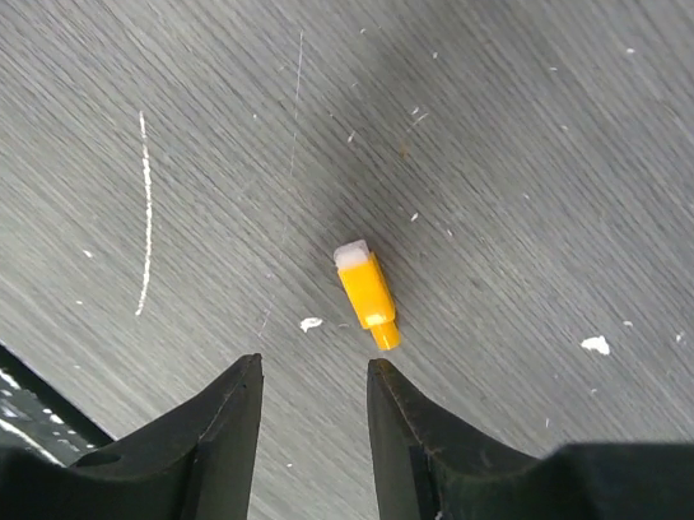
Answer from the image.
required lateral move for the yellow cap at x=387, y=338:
Right
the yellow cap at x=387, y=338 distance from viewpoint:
182 mm
